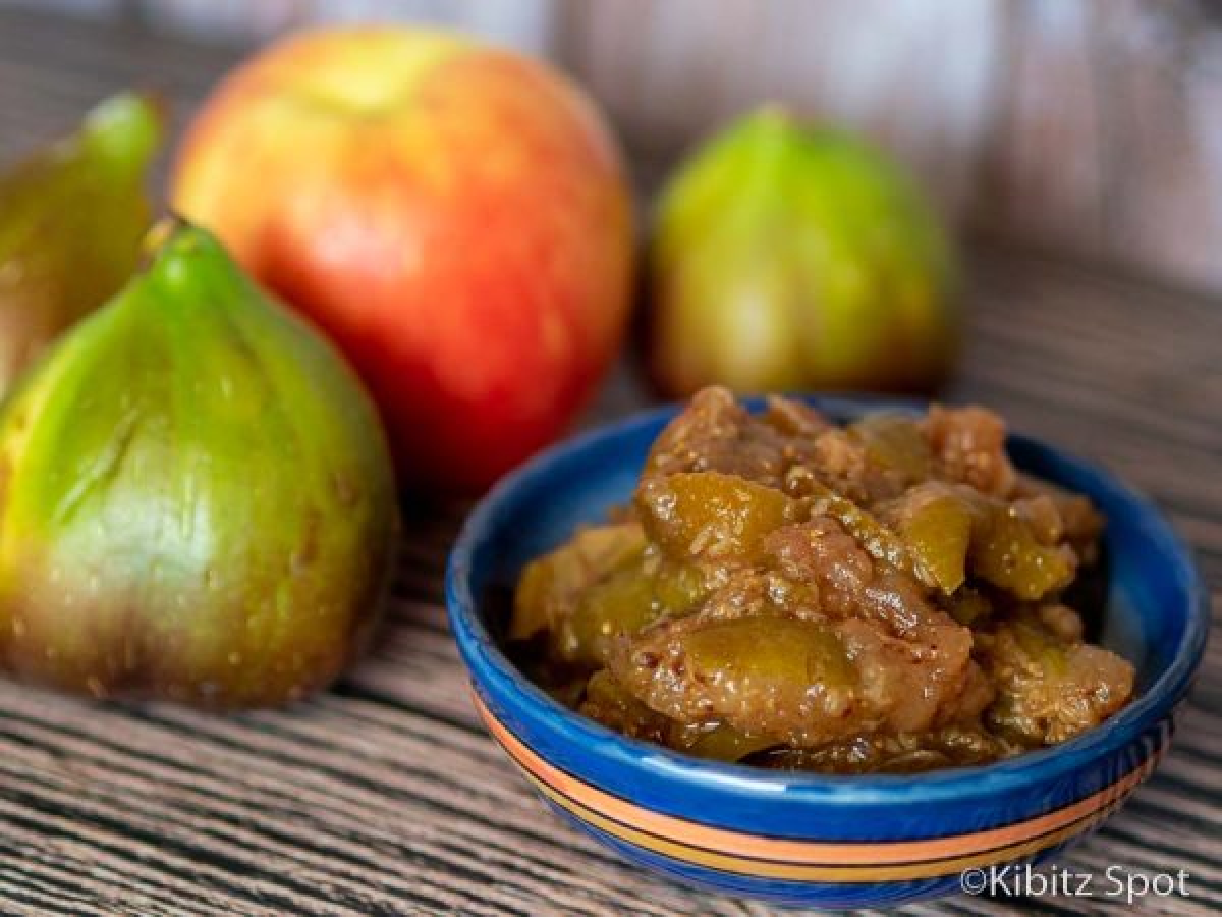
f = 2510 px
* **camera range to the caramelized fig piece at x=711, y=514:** 0.334 m
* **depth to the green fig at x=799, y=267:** 0.437 m
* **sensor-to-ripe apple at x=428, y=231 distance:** 0.412 m
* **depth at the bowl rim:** 0.307 m
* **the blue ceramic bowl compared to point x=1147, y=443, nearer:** the blue ceramic bowl
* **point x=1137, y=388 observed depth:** 0.479 m
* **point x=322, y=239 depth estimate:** 0.413 m
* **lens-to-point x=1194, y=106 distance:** 0.520 m
